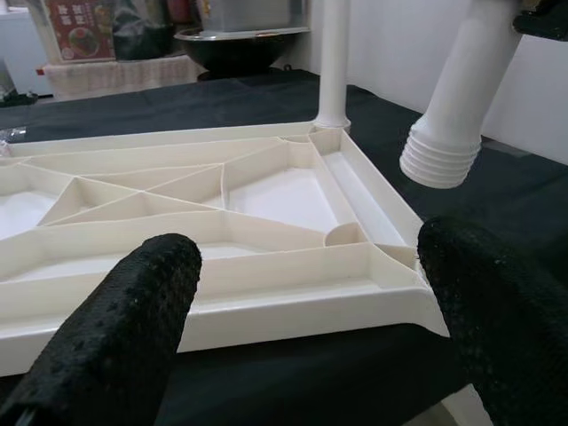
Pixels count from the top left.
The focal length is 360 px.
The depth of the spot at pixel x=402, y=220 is 12.6 inches.
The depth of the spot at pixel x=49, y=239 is 12.3 inches.
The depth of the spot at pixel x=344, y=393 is 9.4 inches.
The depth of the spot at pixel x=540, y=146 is 20.3 inches.
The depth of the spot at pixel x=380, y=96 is 31.6 inches.
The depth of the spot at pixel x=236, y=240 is 12.7 inches.
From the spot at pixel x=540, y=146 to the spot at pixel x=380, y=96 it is 14.4 inches.
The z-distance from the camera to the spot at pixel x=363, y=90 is 33.0 inches.
